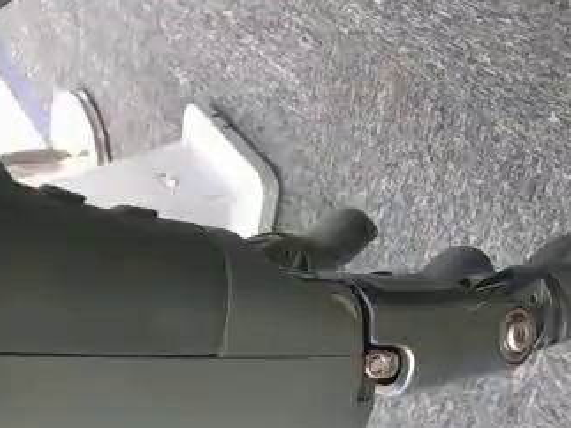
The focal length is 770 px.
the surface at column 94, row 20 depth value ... 1.78 m.
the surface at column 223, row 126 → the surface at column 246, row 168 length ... 0.12 m.
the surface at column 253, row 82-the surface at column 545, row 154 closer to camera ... The surface at column 545, row 154.
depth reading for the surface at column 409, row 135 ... 0.94 m.
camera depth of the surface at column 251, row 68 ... 1.24 m.
